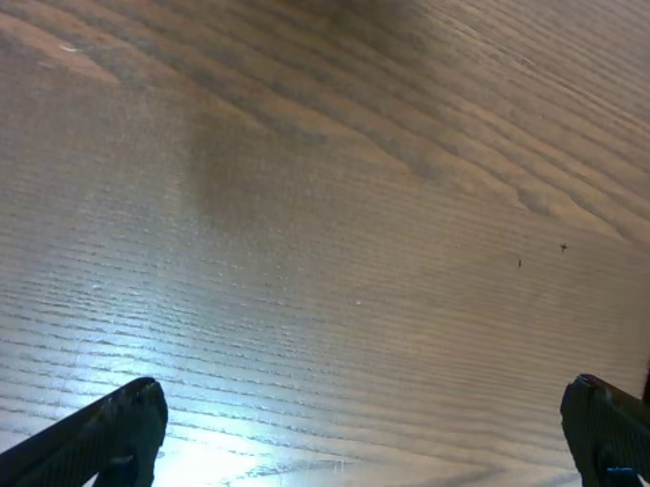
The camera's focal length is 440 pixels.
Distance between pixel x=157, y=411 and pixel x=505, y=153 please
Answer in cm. 25.9
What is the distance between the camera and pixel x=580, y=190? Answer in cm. 29.7
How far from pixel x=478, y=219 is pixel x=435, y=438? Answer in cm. 14.7
